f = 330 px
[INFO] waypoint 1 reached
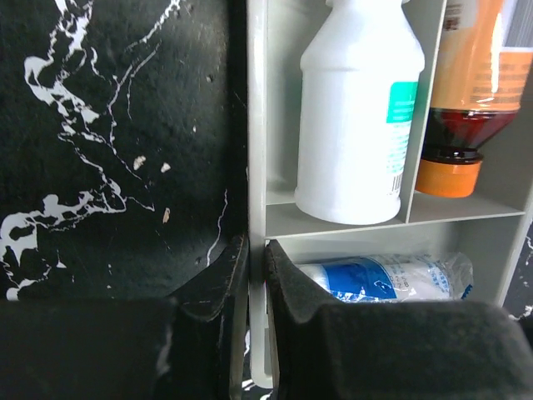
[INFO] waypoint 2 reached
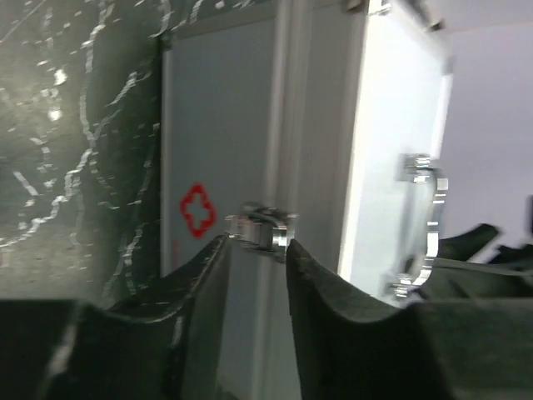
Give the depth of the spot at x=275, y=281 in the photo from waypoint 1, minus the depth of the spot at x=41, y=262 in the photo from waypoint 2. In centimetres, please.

-11.0

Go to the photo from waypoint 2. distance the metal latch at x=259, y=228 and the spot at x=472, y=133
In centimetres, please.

68.2

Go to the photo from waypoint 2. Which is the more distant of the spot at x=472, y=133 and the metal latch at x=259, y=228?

spot at x=472, y=133

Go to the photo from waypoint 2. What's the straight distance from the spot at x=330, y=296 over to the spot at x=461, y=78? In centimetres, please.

81.5

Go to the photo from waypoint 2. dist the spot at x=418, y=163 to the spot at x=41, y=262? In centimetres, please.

24.7

